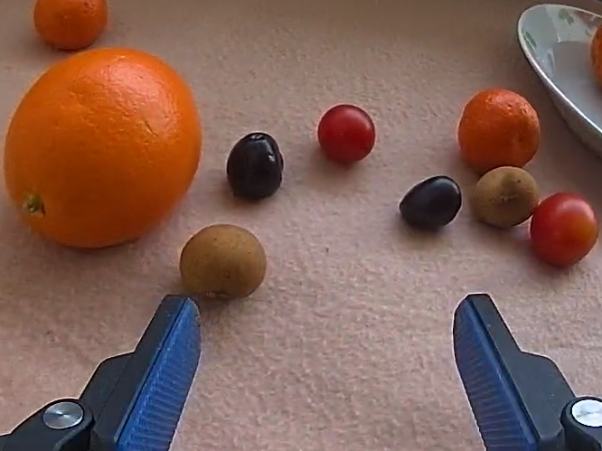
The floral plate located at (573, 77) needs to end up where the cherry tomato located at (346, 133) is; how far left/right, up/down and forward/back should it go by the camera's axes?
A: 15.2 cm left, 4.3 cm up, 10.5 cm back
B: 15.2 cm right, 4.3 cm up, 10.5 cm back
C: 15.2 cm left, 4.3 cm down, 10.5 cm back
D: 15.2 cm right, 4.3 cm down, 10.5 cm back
C

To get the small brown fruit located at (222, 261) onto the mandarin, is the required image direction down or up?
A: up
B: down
A

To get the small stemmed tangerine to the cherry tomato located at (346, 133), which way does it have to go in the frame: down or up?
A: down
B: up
A

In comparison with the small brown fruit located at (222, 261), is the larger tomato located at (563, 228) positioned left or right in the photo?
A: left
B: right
B

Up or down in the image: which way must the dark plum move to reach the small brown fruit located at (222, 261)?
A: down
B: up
A

